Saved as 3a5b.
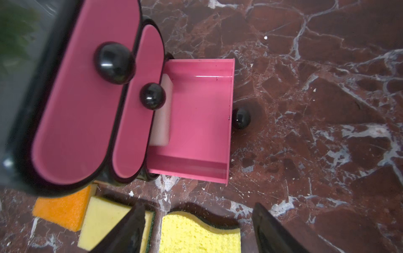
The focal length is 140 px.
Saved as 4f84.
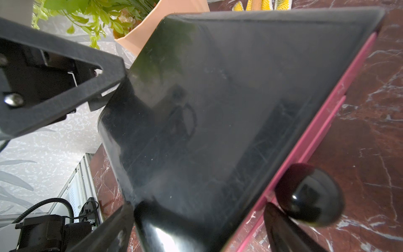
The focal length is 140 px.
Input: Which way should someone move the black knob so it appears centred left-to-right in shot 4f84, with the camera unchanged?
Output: left
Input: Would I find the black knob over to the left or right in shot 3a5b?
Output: left
